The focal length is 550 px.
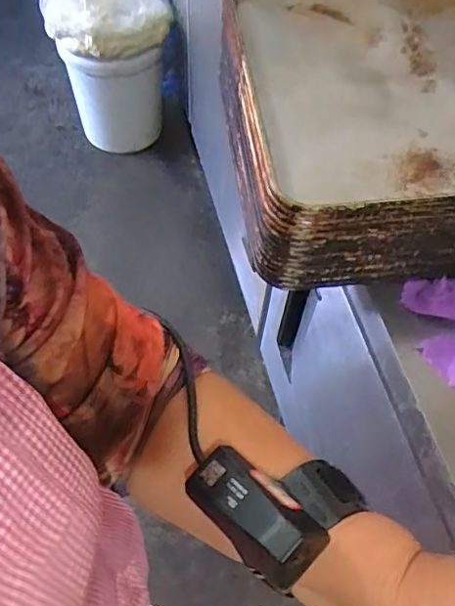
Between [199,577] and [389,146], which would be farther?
[199,577]

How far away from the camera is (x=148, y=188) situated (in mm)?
1801

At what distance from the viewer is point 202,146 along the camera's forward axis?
5.206 ft

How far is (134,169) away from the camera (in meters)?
1.82

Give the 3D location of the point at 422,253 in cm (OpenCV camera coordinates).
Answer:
(20.6, -5.2, 59.7)

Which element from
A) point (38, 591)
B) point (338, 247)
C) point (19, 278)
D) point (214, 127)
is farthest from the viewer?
point (214, 127)

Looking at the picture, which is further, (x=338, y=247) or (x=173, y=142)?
(x=173, y=142)

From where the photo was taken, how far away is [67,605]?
235 millimetres

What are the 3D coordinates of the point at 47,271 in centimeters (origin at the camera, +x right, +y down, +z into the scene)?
(-8.6, -1.5, 26.3)

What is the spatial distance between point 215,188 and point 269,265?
0.99m

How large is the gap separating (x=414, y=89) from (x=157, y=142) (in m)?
1.22

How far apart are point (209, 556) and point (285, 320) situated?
571 mm

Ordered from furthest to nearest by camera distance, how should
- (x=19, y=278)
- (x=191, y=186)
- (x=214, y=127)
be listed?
1. (x=191, y=186)
2. (x=214, y=127)
3. (x=19, y=278)

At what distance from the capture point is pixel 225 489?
0.26 metres

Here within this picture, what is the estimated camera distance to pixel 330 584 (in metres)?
0.26

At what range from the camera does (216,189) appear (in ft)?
5.11

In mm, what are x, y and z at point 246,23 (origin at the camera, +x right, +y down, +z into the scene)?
(22, -333, 692)

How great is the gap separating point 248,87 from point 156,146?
3.955 feet

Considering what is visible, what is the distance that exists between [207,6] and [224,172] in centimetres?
41.9

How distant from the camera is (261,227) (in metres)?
0.58

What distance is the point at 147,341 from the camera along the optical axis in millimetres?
316

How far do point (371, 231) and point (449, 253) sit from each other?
0.11 metres

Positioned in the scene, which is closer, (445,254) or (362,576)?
(362,576)
